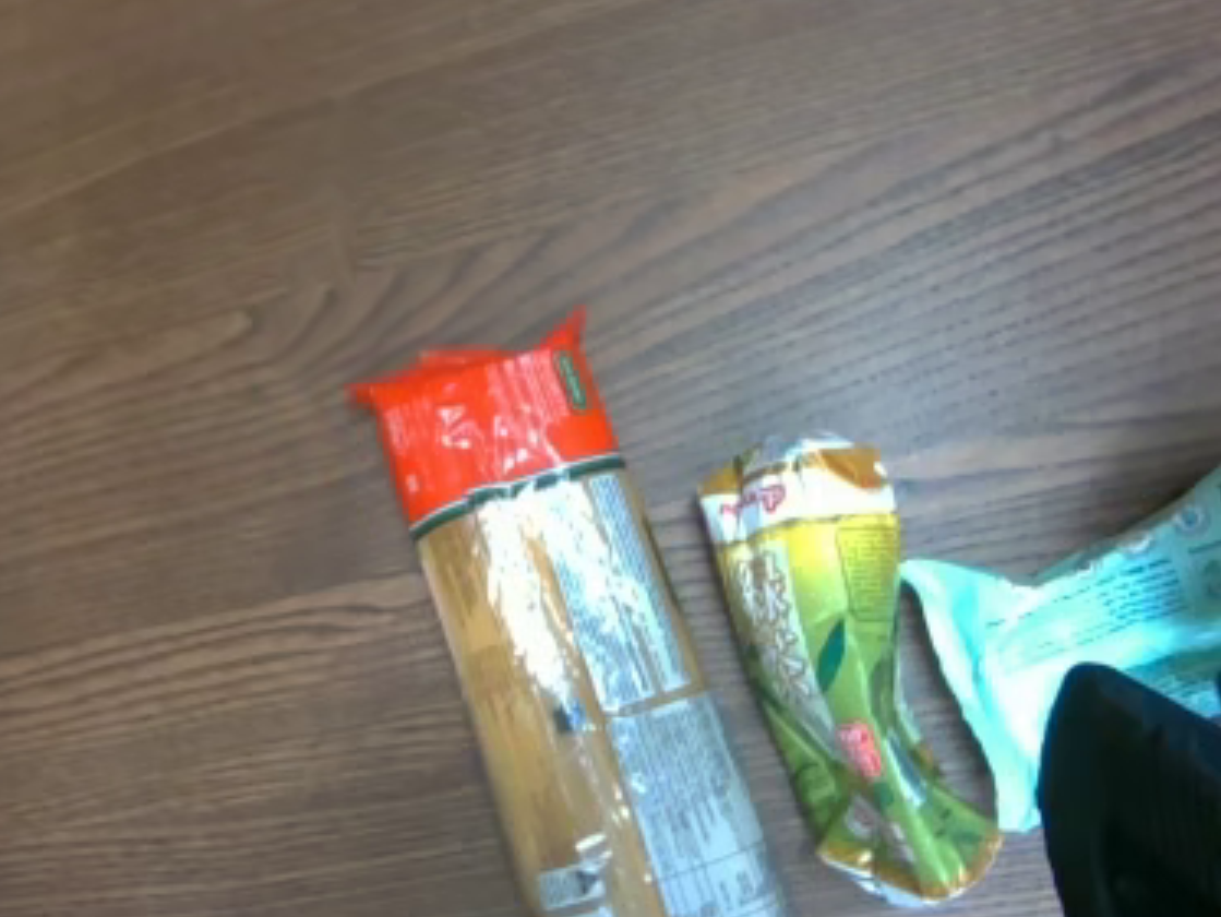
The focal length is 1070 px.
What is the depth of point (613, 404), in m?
0.410
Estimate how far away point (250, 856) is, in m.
0.394
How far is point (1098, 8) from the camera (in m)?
0.411
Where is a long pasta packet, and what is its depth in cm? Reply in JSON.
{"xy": [617, 784], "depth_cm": 33.6}
